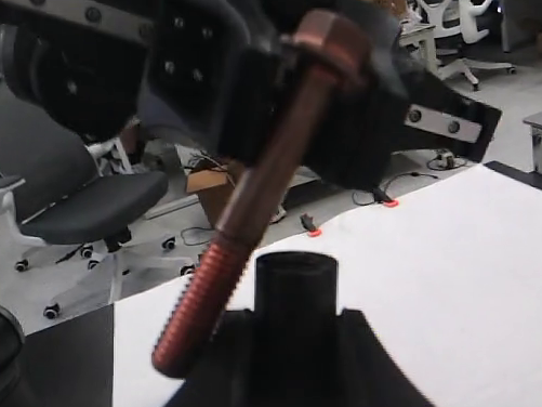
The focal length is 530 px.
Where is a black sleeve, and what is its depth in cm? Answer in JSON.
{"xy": [296, 327], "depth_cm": 10.9}
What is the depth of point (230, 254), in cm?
11.1
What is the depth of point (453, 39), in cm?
359.4
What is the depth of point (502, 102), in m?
3.199
